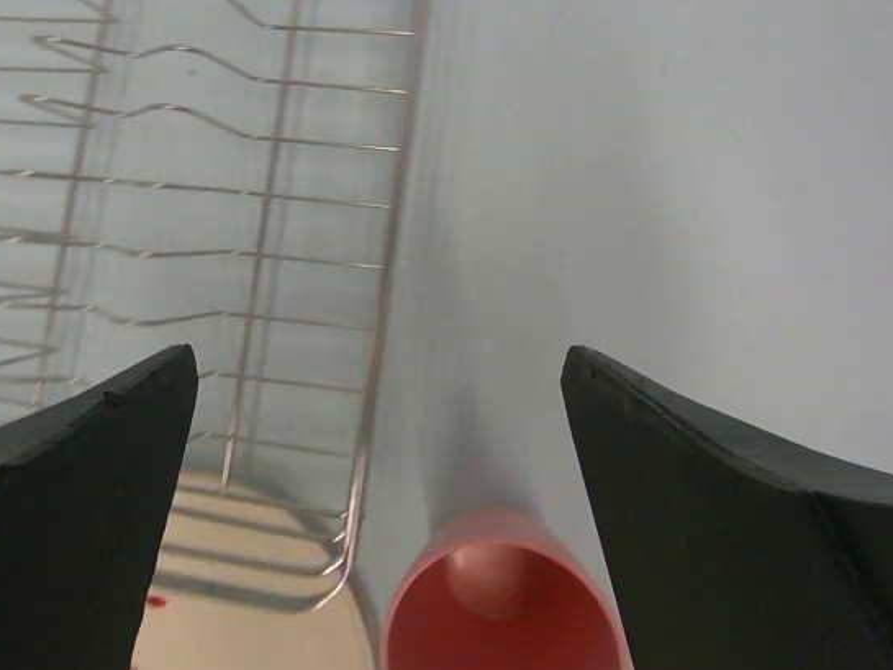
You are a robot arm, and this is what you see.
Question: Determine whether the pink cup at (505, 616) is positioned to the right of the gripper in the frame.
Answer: yes

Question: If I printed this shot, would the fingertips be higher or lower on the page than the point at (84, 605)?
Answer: higher

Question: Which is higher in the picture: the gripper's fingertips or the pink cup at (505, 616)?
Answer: the gripper's fingertips

